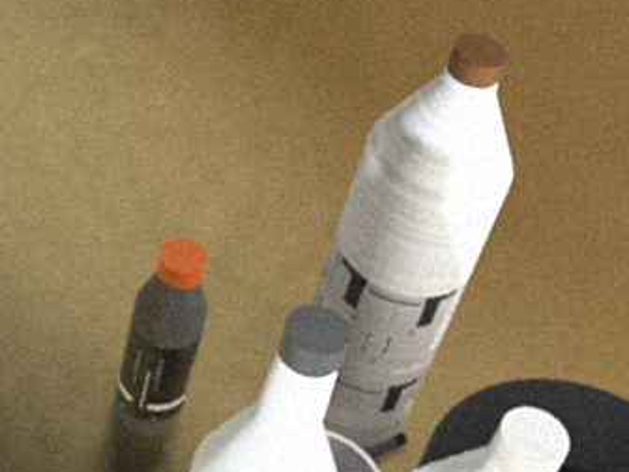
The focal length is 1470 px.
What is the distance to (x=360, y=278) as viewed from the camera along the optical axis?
2.965 feet

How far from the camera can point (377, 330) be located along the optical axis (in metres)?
0.922

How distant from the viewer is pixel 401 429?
3.369 ft

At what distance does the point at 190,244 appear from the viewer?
35.25 inches
